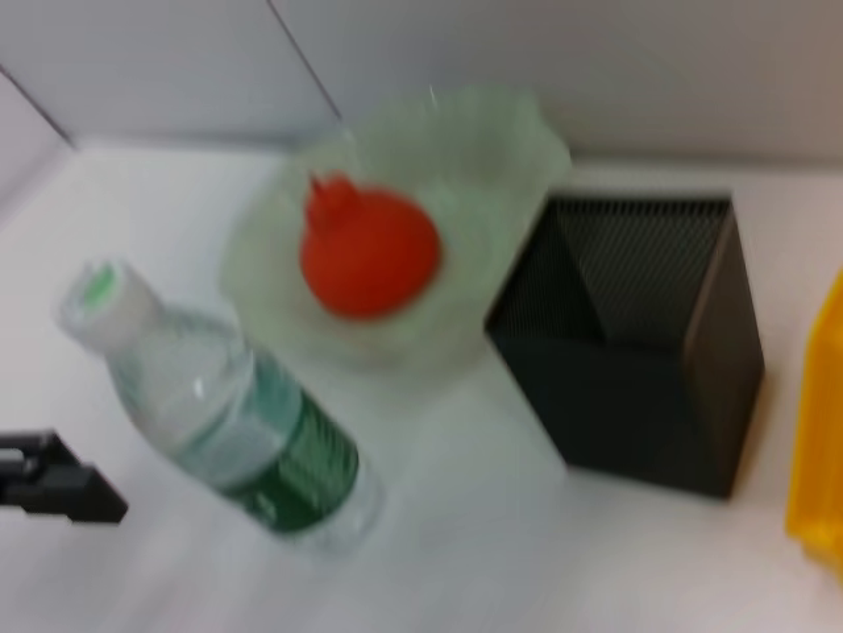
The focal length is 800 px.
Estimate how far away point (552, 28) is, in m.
0.440
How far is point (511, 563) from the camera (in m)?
0.341
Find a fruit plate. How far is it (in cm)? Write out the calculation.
Position in the image: (476, 154)
Opposite edges: (321, 354), (455, 92)
Size in the image = sqrt((455 - 321)**2 + (354 - 92)**2) = 294 px
Actual size ~ 18.3 cm
Distance from the camera = focal length * actual size / size in the image = 800 * 18.3 / 294 = 49.8 cm
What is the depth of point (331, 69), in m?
0.561
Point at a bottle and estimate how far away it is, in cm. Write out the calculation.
Position in the image: (212, 401)
Opposite edges: (178, 465), (260, 350)
Size in the image = sqrt((260 - 178)**2 + (465 - 350)**2) = 141 px
Actual size ~ 5.5 cm
Distance from the camera = focal length * actual size / size in the image = 800 * 5.5 / 141 = 31.2 cm
